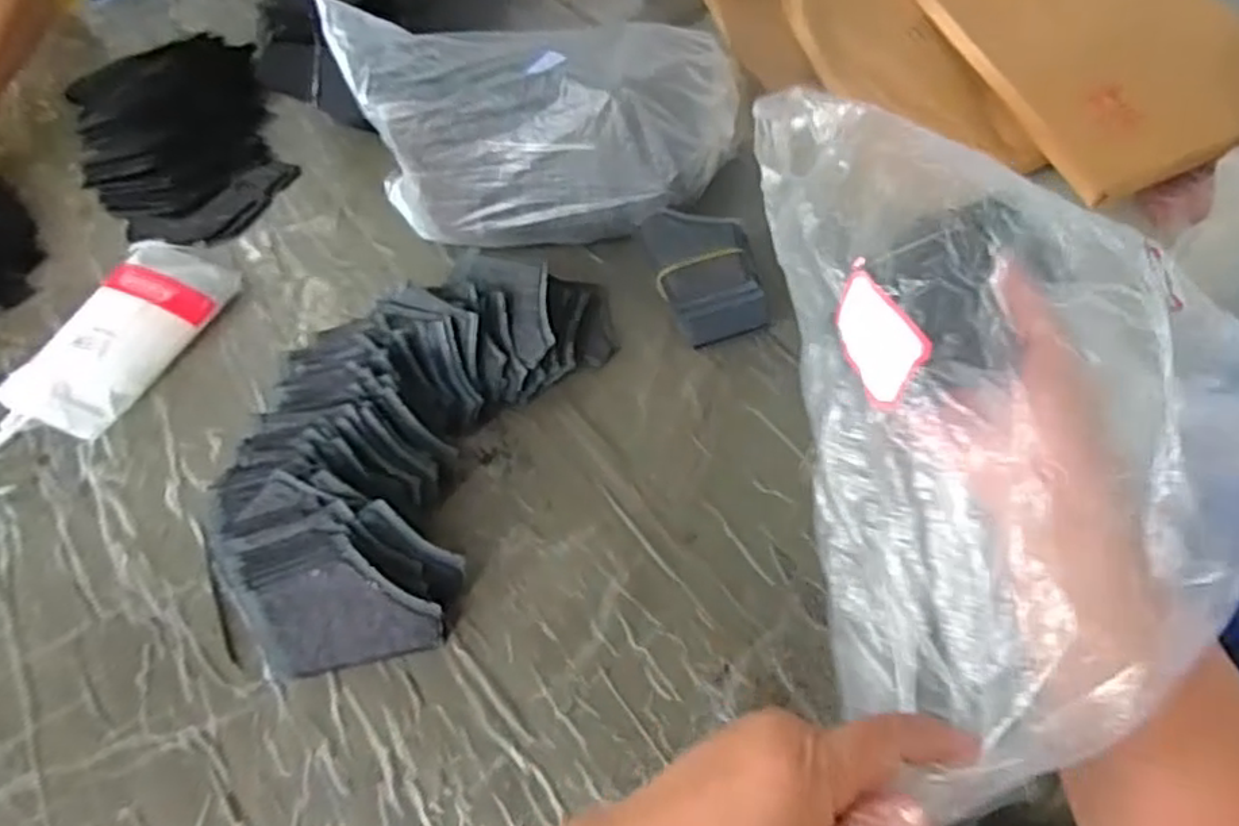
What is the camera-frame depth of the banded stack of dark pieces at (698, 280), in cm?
64.7
